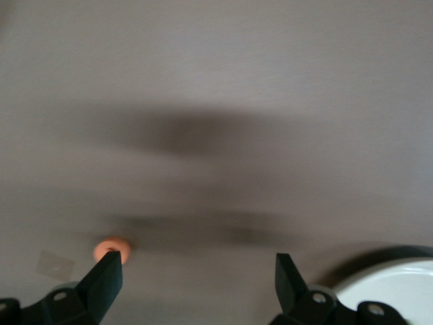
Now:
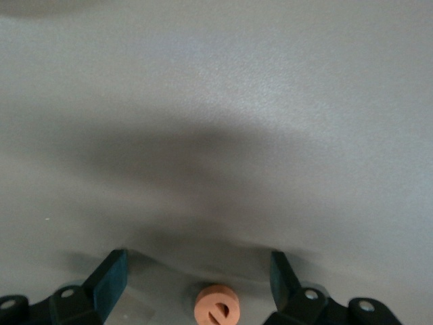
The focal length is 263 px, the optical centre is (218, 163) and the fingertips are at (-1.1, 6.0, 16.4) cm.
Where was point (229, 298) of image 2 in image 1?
[120, 246]
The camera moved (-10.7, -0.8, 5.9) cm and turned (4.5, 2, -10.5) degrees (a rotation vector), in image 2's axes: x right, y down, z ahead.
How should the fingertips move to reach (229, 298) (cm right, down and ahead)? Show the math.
Match in image 1: (120, 246)
Lens distortion: small
With the camera's turn undone = (120, 246) rotated by (-4.5, -2, 10.5) degrees = (91, 249)
Parallax in x = 91 - 229 = -138 px
Pixels from centre = 91 - 218 = -127 px
Depth = (focal length * move right - pixels from centre * move ahead) / parallax = (263 * (-10.7) - (-127) * 5.9) / (-138) = (-2814.1 - (-749.3)) / (-138) = -2064.8 / (-138) = 15.0 cm
Right of the camera = (x - centre x) * depth / focal length = (229 - 218) * 15.0 / 263 = 0.6 cm
Down from the camera = (y - centre y) * depth / focal length = (298 - 163) * 15.0 / 263 = 7.7 cm
Offset = (right, down, depth) - fingertips = (0.6, 7.7, 15.0) - (-1.1, 6.0, 16.4) = (1.7, 1.7, -1.4) cm
Would the fingertips close on that exact spot? maybe
